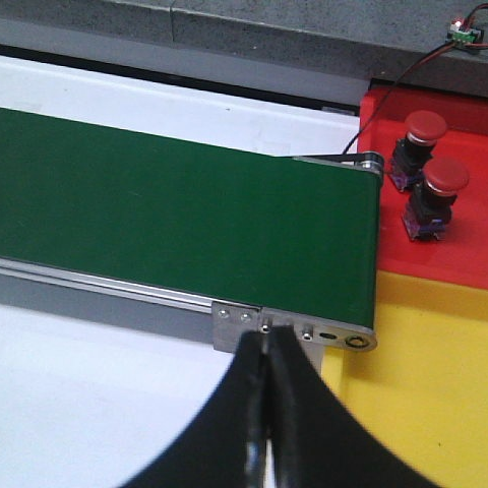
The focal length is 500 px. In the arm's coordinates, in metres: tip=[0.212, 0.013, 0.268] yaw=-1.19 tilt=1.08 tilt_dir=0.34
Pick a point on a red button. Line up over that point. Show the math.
Red button: pixel (425, 124)
Spot straight below the gripper: below the image
Gap right in the image: about 0.155 m
Gap up in the image: about 0.323 m
Image right, in the arm's axes = (cos(yaw), sin(yaw)) = (cos(-1.19), sin(-1.19)) = (0.372, -0.928)
Image up, in the arm's axes = (-sin(yaw), cos(yaw)) = (0.928, 0.372)
Move = gap right * image right + gap up * image up = 0.155 * (0.372, -0.928) + 0.323 * (0.928, 0.372) = (0.357, -0.024) m
Target = tip + move = (0.212, 0.013) + (0.357, -0.024) = (0.569, -0.011) m
Distance to move = sqrt(0.357^2 + (-0.024)^2) = 0.358 m
Lined up to begin with (within 0.02 m)? 0.358 >= 0.02, so no
